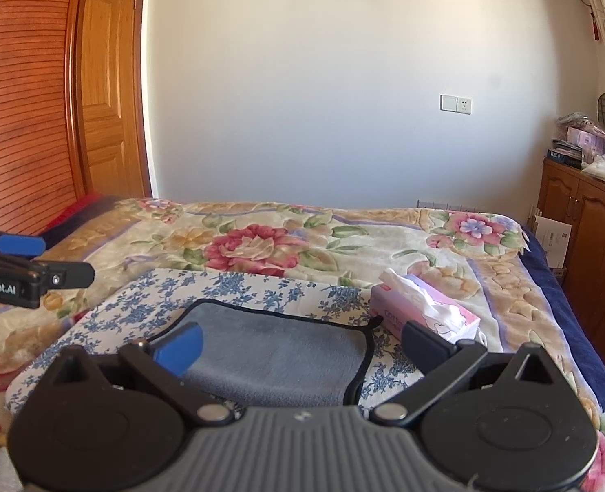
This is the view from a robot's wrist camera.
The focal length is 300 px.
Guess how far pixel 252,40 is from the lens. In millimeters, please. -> The depth is 1442mm.
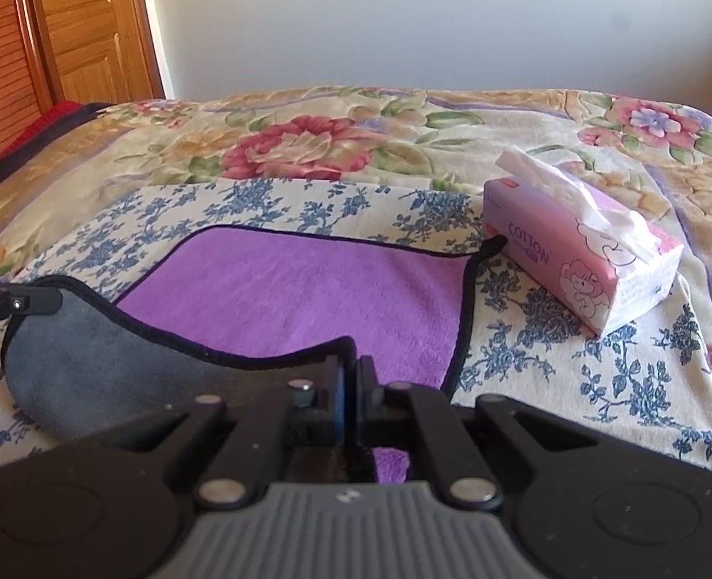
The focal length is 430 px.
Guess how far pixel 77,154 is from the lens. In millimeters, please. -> The depth is 701mm.
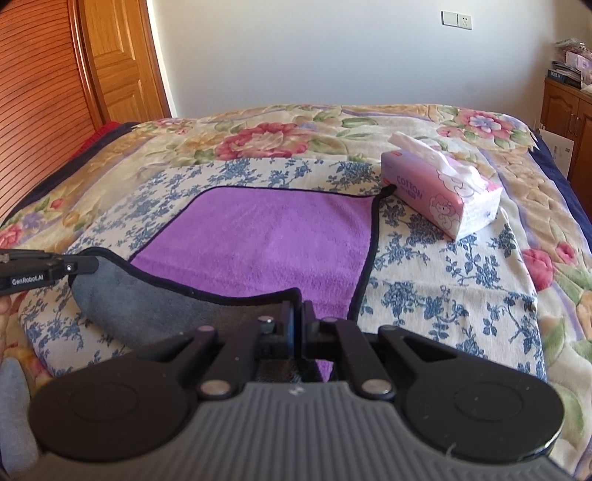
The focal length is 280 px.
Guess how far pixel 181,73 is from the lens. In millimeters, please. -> The depth is 1569mm.
